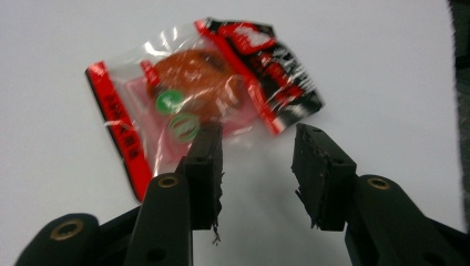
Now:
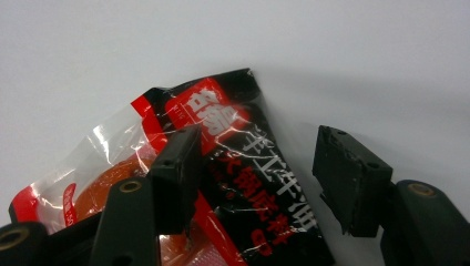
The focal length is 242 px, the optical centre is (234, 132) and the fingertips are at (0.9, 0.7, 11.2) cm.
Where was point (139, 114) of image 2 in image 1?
[197, 30]
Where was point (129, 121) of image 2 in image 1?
[189, 32]
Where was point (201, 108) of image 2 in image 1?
[242, 34]
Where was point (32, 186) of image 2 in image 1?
[105, 63]
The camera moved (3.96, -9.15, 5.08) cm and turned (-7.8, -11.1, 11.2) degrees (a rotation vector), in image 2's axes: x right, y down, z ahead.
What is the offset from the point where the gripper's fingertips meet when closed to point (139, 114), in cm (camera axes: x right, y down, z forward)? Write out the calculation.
Match in image 1: (197, 30)
Lens distortion: small
Without the rotation = (197, 30) rotated by (7.8, 11.1, -11.2) degrees = (220, -4)
Parallax in y = -4 - 114 = -118 px
Pixels from centre = -4 - 132 = -136 px
Depth = (focal length · move down - pixels from centre · move ahead) / parallax = (242 · (-9.15) - (-136) · 5.08) / (-118) = (-2214.3 - (-690.88)) / (-118) = -1523.42 / (-118) = 12.9 cm
Right of the camera = (x - centre x) · depth / focal length = (139 - 234) · 12.9 / 242 = -5.1 cm
Down from the camera = (y - centre y) · depth / focal length = (114 - 132) · 12.9 / 242 = -1.0 cm
From the fingertips = (right, down, depth) - fingertips = (-5.1, -1.0, 12.9) - (0.9, 0.7, 11.2) = (-6.0, -1.7, 1.7) cm
Would closing now pinch that exact spot? no
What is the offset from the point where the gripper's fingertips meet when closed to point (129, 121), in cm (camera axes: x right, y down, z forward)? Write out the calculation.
Match in image 1: (189, 32)
Lens distortion: small
Without the rotation = (189, 32) rotated by (7.8, 11.1, -11.2) degrees = (212, 1)
Parallax in y = 1 - 121 = -120 px
Pixels from centre = 1 - 132 = -131 px
Depth = (focal length · move down - pixels from centre · move ahead) / parallax = (242 · (-9.15) - (-131) · 5.08) / (-120) = (-2214.3 - (-665.48)) / (-120) = -1548.82 / (-120) = 12.9 cm
Right of the camera = (x - centre x) · depth / focal length = (129 - 234) · 12.9 / 242 = -5.6 cm
Down from the camera = (y - centre y) · depth / focal length = (121 - 132) · 12.9 / 242 = -0.6 cm
From the fingertips = (right, down, depth) - fingertips = (-5.6, -0.6, 12.9) - (0.9, 0.7, 11.2) = (-6.5, -1.3, 1.7) cm
Would closing now pinch that exact spot? no
